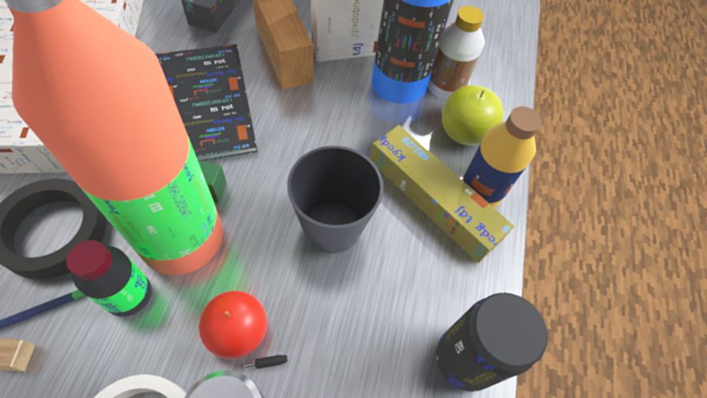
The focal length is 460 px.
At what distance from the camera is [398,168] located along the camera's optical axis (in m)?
0.516

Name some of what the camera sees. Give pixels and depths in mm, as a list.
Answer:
- book (211, 99): 574 mm
- jar (491, 342): 342 mm
- block (285, 41): 556 mm
- plug (267, 362): 427 mm

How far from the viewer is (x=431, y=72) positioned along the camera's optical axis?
1.927ft

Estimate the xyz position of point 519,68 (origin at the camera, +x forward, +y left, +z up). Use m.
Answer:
(0.657, -0.238, 0.187)

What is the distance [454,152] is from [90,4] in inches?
19.56

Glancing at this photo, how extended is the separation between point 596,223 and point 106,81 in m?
1.510

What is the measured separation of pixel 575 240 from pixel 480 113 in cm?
107.1

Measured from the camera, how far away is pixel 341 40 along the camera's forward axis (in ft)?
2.002

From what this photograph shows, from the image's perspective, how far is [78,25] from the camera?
0.808 feet

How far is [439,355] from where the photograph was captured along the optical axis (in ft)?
1.419

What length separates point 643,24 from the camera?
1.967 meters

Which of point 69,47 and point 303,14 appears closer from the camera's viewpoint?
point 69,47

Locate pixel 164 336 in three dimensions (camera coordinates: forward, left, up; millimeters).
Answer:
(440, 181, -132)

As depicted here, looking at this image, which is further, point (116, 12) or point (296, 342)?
point (116, 12)

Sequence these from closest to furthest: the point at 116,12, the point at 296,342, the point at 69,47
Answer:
the point at 69,47
the point at 296,342
the point at 116,12

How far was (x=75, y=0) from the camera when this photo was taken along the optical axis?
24.5cm

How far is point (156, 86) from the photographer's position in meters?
0.291

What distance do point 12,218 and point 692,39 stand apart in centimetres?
241.5
